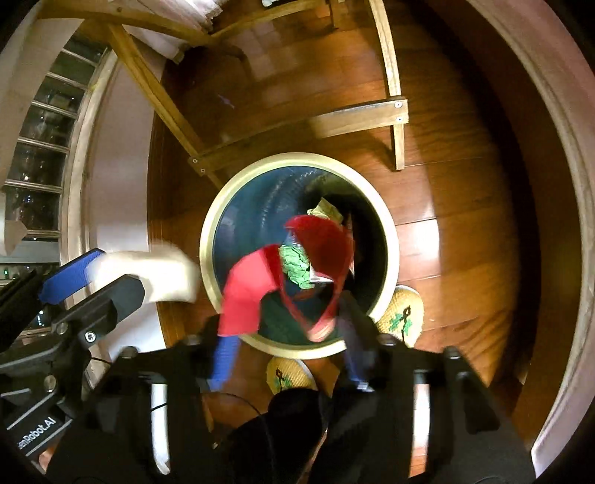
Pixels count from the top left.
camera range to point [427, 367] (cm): 6
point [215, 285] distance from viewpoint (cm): 29
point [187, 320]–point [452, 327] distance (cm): 75
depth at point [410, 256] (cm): 44
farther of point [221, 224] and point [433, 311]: point [433, 311]
